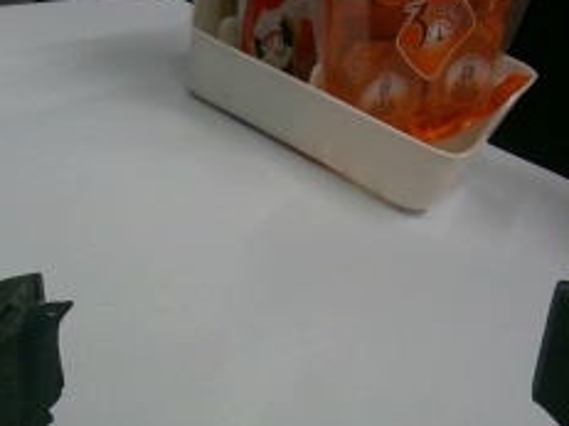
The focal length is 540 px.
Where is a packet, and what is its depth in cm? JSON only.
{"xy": [407, 40], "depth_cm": 32.7}
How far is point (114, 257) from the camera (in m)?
0.252
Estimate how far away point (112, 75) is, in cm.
40.9
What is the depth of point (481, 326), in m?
0.292
